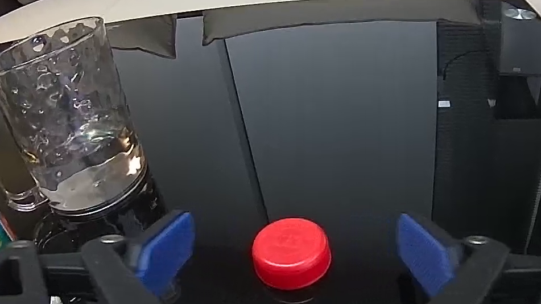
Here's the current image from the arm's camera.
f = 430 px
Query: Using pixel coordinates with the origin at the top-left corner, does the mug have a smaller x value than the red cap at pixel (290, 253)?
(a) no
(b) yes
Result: b
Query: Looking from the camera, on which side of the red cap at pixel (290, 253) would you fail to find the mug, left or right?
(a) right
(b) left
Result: a
